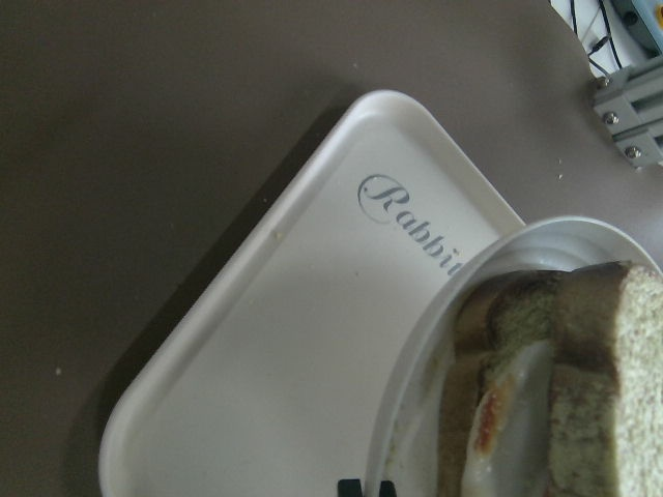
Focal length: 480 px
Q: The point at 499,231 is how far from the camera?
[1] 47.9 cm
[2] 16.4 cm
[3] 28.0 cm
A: [3] 28.0 cm
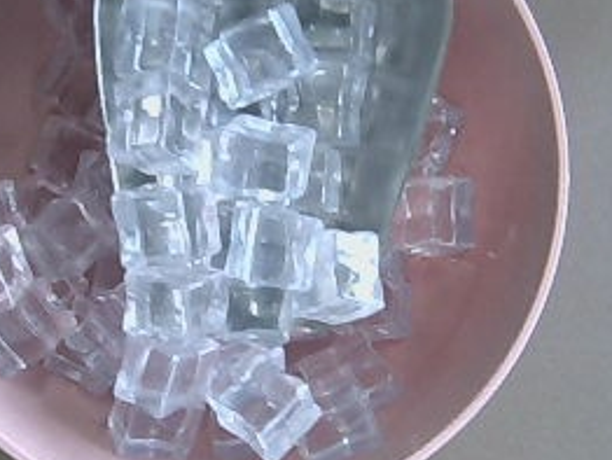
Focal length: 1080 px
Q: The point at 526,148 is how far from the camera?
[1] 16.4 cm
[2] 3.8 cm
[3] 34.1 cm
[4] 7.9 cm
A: [3] 34.1 cm
